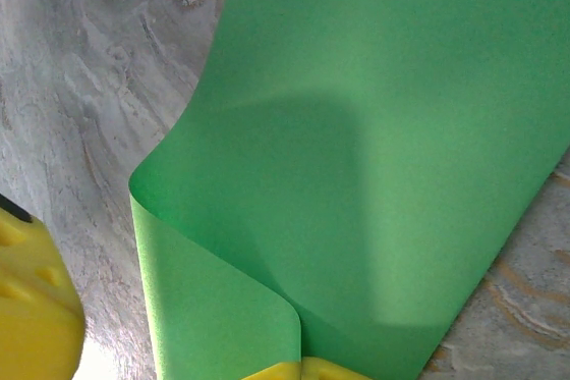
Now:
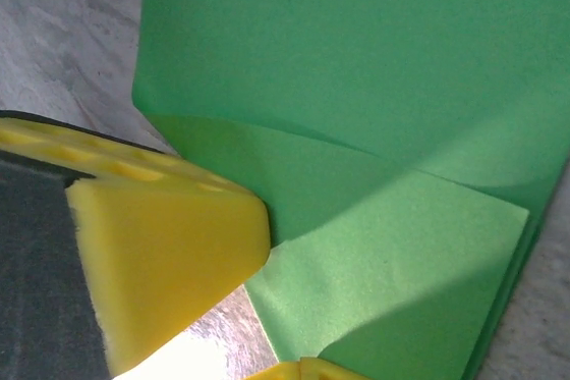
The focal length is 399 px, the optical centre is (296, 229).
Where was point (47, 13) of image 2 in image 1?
[86, 66]
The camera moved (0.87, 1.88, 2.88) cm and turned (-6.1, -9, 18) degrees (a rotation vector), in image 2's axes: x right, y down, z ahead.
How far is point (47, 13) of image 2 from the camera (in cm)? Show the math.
Same point in image 1: (86, 66)
Lens distortion: small
Corrected for the turn = (86, 66) rotated by (6.1, 9, -18) degrees = (109, 92)
Parallax in y = 92 − 13 = 79 px
Pixels from centre = 92 − 229 = -137 px
Depth = (focal length × move down − pixels from centre × move ahead) / parallax = (399 × 1.88 − (-137) × 2.88) / 79 = (750.12 − (-394.56)) / 79 = 1144.68 / 79 = 14.5 cm
